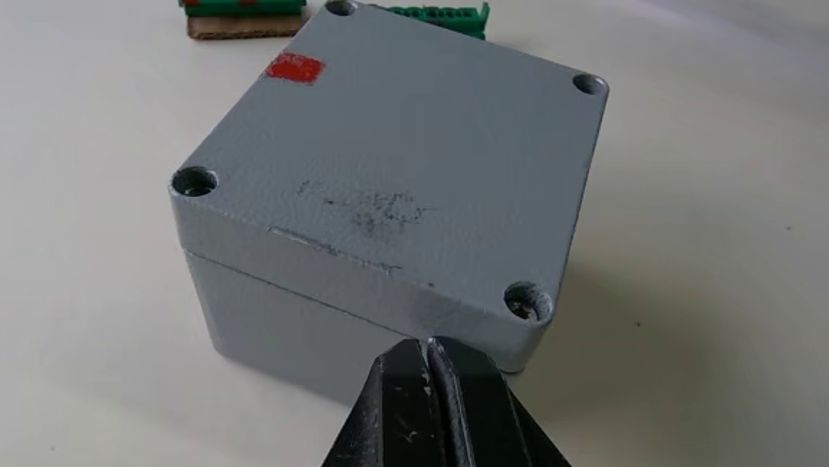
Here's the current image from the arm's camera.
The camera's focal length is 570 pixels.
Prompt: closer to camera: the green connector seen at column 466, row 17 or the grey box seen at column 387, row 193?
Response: grey box

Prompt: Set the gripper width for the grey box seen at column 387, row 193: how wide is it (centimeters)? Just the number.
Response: 7.2

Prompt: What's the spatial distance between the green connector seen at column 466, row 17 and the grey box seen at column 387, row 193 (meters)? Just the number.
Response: 0.150

